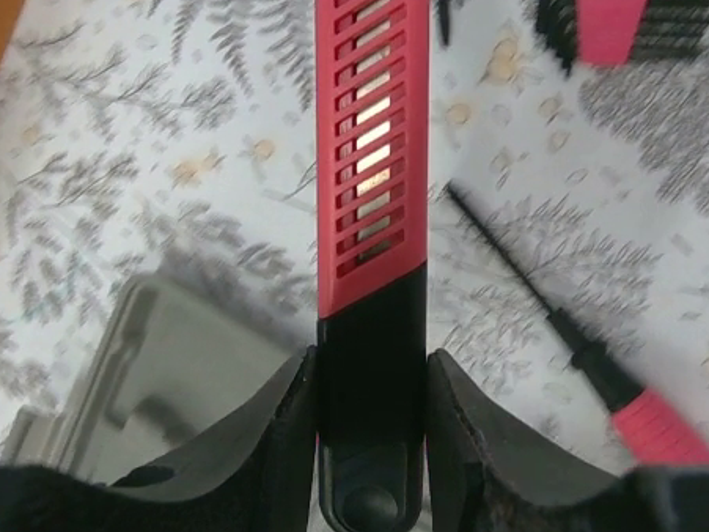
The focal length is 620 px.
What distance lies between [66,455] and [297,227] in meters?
0.157

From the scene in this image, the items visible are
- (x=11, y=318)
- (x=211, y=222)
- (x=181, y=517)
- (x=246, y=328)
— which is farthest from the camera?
(x=11, y=318)

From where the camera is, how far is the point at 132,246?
30.3cm

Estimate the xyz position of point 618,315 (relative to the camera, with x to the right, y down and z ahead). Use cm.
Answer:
(10.0, 1.9, 23.0)

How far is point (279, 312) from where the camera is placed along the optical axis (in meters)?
0.277

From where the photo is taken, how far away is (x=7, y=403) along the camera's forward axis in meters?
0.331

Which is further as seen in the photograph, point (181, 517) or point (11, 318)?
point (11, 318)

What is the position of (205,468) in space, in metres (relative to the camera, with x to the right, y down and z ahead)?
(-0.019, 0.025, 0.076)

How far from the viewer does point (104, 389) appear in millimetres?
299

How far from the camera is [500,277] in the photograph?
24.4 cm

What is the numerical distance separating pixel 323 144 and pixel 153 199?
193 millimetres

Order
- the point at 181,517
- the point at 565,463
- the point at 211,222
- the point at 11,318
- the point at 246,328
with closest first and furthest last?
the point at 181,517 → the point at 565,463 → the point at 246,328 → the point at 211,222 → the point at 11,318

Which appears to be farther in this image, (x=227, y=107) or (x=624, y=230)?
(x=227, y=107)

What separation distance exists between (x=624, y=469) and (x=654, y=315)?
2.37 inches

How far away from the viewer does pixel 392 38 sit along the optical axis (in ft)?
0.402

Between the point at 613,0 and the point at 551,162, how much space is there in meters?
0.061

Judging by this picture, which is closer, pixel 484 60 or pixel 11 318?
pixel 484 60

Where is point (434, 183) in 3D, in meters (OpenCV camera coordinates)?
(0.033, -0.034, 0.254)

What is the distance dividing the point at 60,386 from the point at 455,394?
27.4cm

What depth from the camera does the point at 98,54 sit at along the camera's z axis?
1.014 ft

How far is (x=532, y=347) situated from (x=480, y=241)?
47 millimetres

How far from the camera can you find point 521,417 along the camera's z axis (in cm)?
24.2

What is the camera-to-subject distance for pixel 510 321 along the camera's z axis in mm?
243
